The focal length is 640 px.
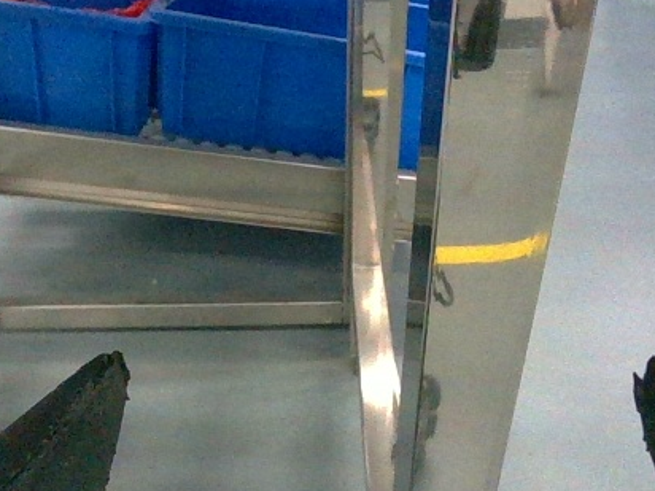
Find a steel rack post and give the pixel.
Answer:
(485, 232)

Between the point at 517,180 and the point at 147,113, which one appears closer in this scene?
the point at 517,180

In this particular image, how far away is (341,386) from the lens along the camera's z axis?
0.891 m

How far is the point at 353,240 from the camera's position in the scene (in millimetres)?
786

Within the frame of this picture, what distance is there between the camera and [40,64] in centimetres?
82.0

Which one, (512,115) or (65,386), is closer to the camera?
(65,386)

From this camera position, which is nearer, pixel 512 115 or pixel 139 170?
pixel 512 115

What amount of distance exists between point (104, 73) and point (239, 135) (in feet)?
0.642

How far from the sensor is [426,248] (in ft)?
0.717

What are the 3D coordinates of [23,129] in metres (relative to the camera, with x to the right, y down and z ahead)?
(-0.400, -0.153, 0.828)

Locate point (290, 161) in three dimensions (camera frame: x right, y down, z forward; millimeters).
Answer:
(-51, -115, 866)

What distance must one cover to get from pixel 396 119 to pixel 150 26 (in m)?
0.346

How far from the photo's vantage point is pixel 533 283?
0.218 meters

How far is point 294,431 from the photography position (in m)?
0.826

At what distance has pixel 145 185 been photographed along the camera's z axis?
2.863 ft

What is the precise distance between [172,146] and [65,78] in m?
0.166

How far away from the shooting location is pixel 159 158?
85.0cm

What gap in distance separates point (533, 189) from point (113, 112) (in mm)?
772
